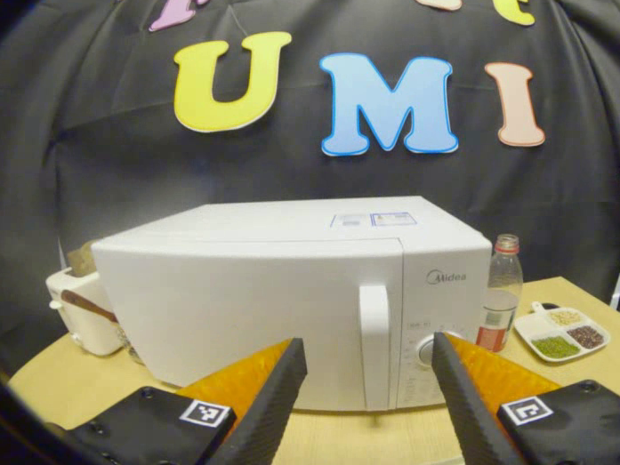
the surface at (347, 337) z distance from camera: 249 mm
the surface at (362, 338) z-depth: 218 mm
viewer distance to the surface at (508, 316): 310 mm
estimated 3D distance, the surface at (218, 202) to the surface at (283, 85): 396 mm
